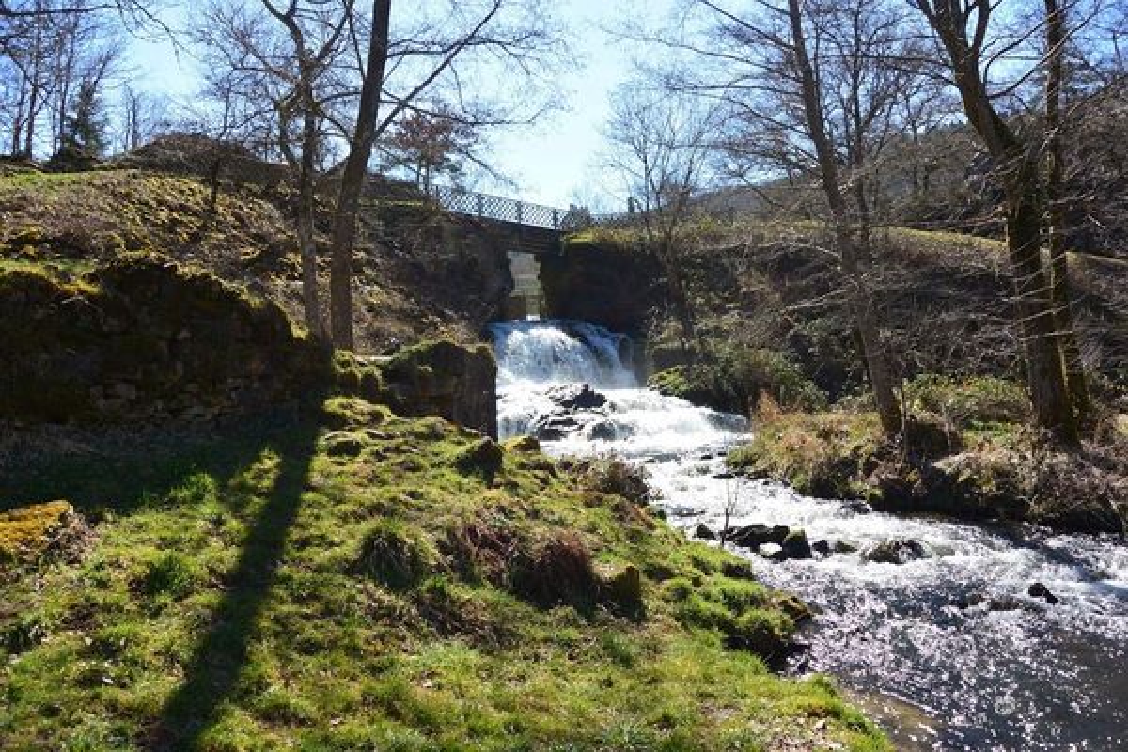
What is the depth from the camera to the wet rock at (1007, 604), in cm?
905.5
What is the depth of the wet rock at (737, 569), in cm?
968.8
